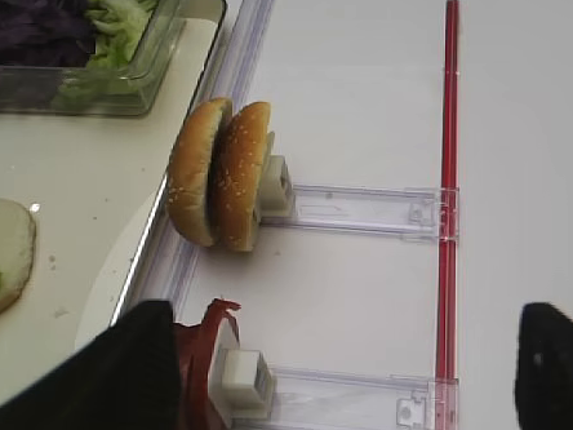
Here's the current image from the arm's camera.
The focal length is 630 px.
### How far left/right must the TCP travel to sit in line with the patties at [196, 381]?
(1) right by 69 mm (2) left by 69 mm
2

### how far ahead of the gripper tips is the patties at [196, 381] along its axis
(1) 138 mm (2) 276 mm
1

### For the gripper to line up with the patties at [196, 381], what vertical move in the gripper's own frame is needed?
(1) down by 121 mm (2) up by 121 mm
1

